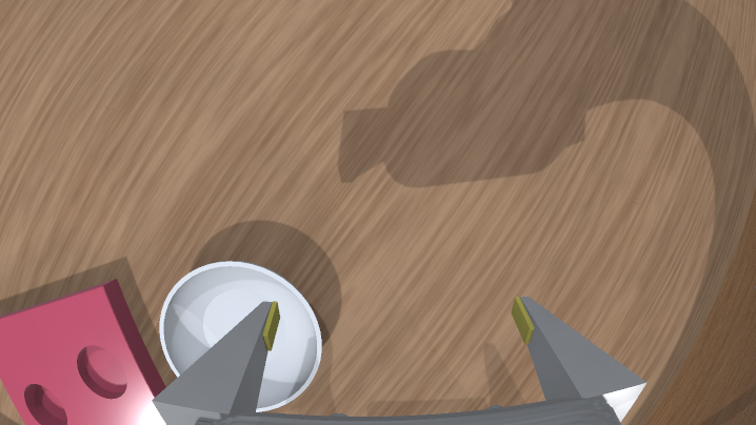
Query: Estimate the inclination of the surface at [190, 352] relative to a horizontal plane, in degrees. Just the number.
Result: 40
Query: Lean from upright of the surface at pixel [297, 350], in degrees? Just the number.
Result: 56
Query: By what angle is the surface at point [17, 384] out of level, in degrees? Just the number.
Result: 0
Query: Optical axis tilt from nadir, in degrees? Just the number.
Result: 11
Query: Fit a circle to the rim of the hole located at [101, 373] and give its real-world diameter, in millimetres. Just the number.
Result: 35
